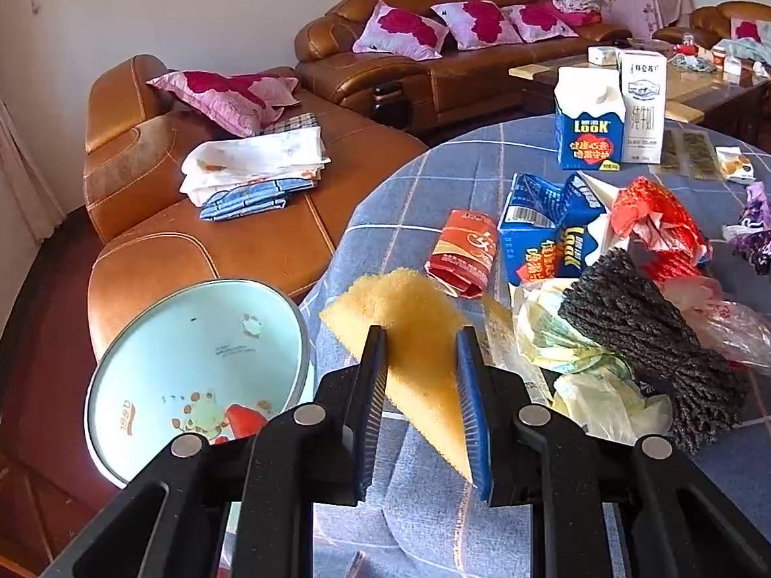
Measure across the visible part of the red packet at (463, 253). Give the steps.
Physical size ~ 4.7 cm
Edge pixels: (435, 246), (492, 261)
Size in pixels = sqrt((492 - 435)**2 + (261 - 246)**2) = 59 px
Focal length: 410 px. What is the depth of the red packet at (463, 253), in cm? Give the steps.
Distance = focal length * physical size / size in pixels = 410 * 4.7 / 59 = 32.7 cm
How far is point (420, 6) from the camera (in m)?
2.374
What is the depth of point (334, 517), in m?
0.186
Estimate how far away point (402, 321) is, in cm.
12.6
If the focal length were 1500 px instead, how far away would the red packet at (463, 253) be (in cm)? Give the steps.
Distance = focal length * physical size / size in pixels = 1500 * 4.7 / 59 = 119.5 cm
